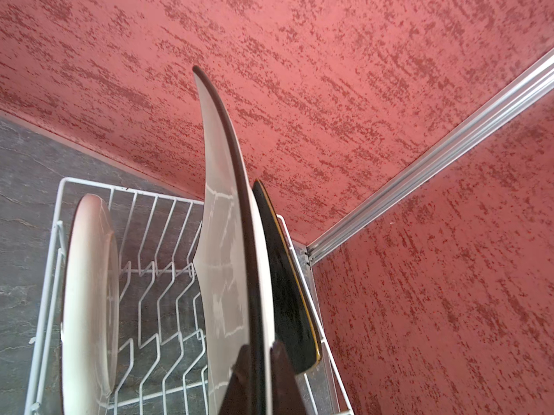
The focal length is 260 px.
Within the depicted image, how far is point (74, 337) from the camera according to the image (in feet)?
0.482

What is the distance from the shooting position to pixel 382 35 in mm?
387

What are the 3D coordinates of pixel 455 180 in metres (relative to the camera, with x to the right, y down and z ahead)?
(0.327, -0.046, 0.515)

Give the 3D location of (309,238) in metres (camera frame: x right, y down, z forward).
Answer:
(0.084, 0.077, 0.707)

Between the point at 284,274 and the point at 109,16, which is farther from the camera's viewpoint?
the point at 109,16

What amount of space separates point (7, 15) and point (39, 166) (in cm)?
18.2

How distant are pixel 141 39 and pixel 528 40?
564 mm

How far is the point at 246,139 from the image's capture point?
0.476 m

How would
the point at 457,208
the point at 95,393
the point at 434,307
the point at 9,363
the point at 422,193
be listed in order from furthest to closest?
the point at 422,193 → the point at 457,208 → the point at 434,307 → the point at 9,363 → the point at 95,393

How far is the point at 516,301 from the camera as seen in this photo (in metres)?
0.388

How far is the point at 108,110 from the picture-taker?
0.411 meters

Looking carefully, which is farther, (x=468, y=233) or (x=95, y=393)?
(x=468, y=233)

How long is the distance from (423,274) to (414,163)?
0.680 feet

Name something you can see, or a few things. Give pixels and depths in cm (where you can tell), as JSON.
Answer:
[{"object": "cream square plate", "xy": [227, 267]}, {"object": "dark square plate", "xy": [287, 299], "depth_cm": 26.7}]

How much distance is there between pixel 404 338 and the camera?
18.94 inches

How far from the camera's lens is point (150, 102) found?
16.15 inches

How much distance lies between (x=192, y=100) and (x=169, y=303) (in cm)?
29.5

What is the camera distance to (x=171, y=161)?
0.493 metres
